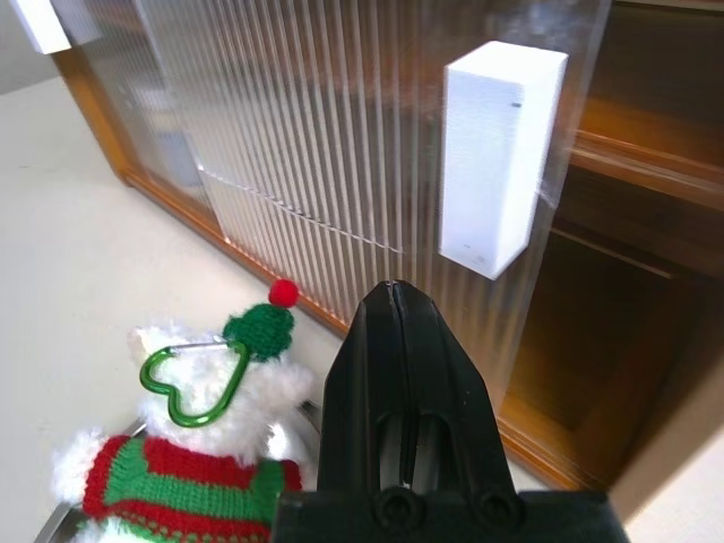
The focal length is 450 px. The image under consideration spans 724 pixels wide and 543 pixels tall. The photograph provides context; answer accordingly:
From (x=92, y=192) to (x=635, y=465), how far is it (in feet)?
1.539

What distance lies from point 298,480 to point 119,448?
0.234 ft

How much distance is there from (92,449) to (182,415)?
46mm

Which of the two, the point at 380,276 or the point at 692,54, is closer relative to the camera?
the point at 692,54

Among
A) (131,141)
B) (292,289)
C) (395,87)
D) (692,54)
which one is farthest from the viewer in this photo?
(131,141)

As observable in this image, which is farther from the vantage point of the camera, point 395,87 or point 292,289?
point 292,289

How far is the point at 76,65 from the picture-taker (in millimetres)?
339

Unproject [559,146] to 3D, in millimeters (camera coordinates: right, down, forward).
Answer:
(54, -33, 118)

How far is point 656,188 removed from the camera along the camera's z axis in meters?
0.117

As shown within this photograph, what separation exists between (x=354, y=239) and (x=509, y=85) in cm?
11.5

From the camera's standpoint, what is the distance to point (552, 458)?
20.2 cm

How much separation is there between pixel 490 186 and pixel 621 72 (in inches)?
1.68

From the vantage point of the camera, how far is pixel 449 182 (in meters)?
0.130

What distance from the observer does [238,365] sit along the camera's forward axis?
17.6 cm

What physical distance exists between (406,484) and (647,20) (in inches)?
4.76

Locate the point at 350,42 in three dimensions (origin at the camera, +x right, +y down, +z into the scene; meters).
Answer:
(-0.002, -0.077, 0.148)

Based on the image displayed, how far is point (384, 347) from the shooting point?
3.06 inches

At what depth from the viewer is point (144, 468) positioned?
0.166m

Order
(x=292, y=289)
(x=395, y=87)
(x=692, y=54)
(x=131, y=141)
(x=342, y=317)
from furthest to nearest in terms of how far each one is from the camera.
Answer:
(x=131, y=141)
(x=342, y=317)
(x=292, y=289)
(x=395, y=87)
(x=692, y=54)

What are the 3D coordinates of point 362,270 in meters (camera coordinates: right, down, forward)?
(0.003, 0.000, 0.219)

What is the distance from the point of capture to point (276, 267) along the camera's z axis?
0.291 meters

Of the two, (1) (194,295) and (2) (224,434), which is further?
(1) (194,295)

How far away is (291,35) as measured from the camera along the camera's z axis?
16.3 cm
